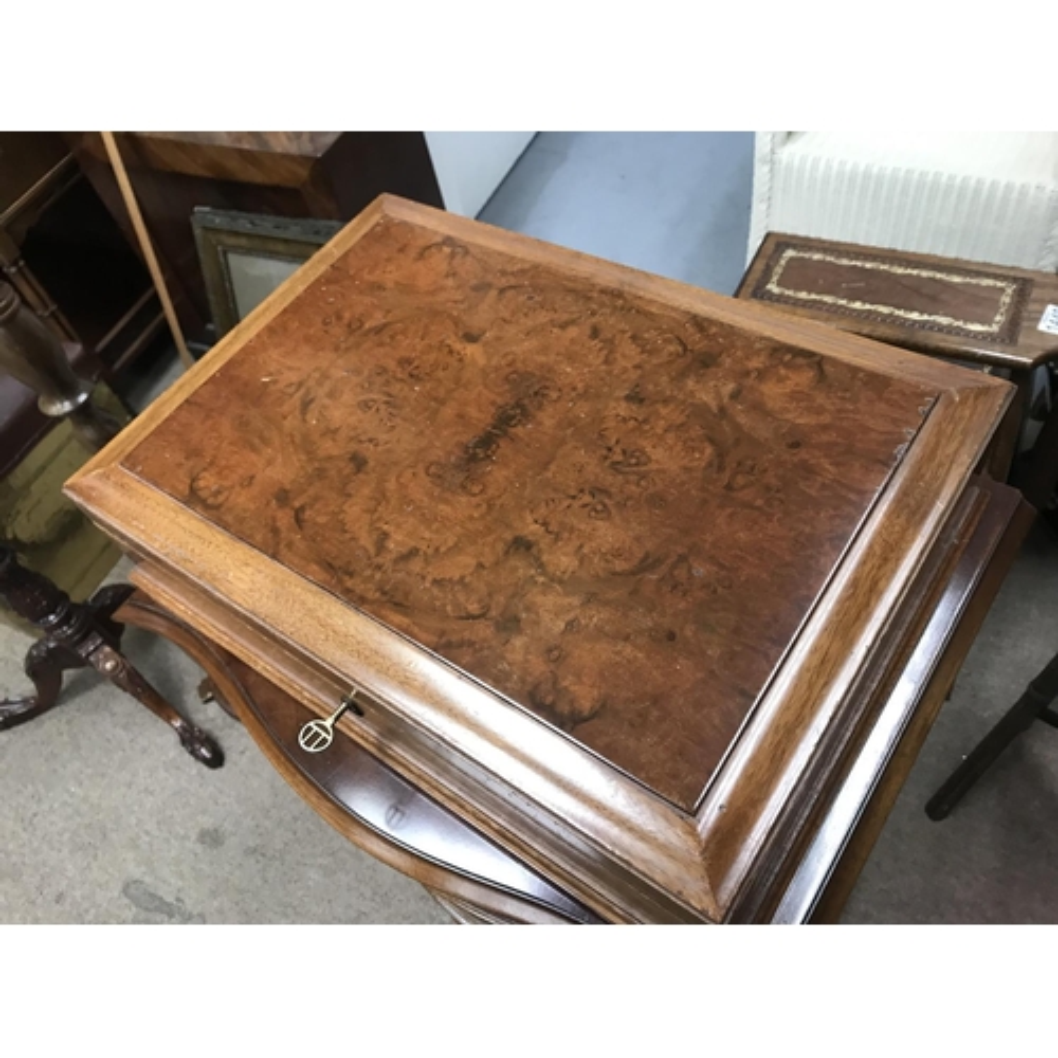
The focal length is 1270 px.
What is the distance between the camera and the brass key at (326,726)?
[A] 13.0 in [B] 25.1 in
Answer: B
